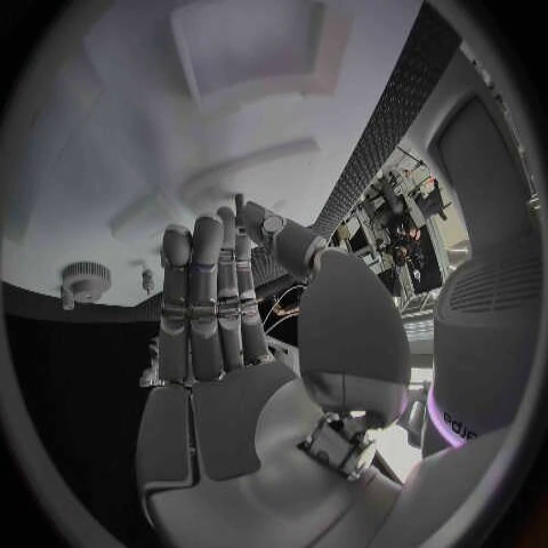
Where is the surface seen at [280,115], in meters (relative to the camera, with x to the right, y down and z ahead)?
(0.006, -0.078, 0.077)

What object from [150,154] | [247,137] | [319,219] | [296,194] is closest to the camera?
[150,154]

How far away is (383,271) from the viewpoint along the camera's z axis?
253.6cm

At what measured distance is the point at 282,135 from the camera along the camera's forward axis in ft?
0.298

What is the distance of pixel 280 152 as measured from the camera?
0.102 meters

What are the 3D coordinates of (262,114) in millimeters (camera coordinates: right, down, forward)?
(-6, -75, 73)

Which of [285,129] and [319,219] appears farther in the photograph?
[319,219]

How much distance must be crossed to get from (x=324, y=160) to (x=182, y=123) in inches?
4.86

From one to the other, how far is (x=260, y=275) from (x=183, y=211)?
0.365 metres

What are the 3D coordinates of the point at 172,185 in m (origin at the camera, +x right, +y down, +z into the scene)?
(-0.070, -0.049, 0.089)

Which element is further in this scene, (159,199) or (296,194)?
(296,194)

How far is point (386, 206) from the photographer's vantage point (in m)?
1.797

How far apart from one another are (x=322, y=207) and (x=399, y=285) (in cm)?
308.0

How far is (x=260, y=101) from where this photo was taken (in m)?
0.065

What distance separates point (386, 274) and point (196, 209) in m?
3.279

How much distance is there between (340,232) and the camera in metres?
1.300

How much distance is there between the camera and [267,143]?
93 millimetres

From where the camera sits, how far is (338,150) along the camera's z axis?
0.396ft

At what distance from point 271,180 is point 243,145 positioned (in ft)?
0.142

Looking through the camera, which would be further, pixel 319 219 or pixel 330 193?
pixel 319 219

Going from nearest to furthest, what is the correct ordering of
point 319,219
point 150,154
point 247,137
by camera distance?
point 150,154 < point 247,137 < point 319,219

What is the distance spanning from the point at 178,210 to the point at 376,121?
19.2 cm

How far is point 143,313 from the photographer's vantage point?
11.97 inches
